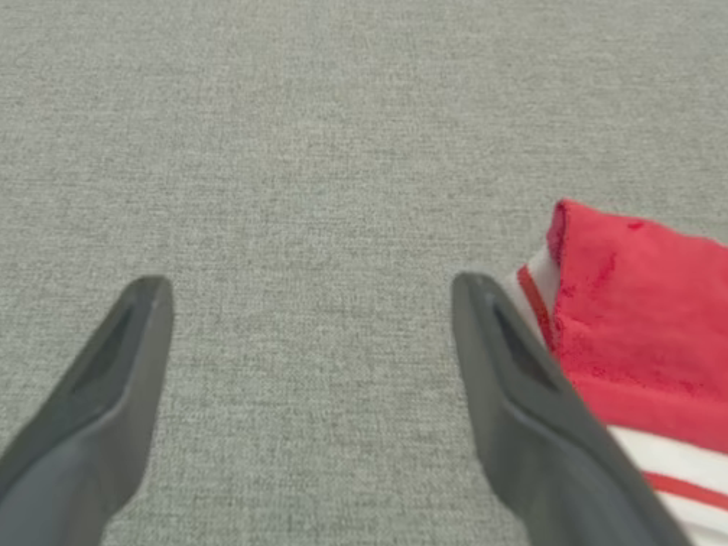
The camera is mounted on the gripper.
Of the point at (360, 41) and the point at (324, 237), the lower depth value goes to the point at (324, 237).
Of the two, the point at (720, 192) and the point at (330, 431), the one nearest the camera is the point at (330, 431).
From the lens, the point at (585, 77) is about 281 mm away.
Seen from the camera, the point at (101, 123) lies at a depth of 248 mm.
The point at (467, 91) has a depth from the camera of 270 mm.
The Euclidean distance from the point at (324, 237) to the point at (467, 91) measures 93 mm.
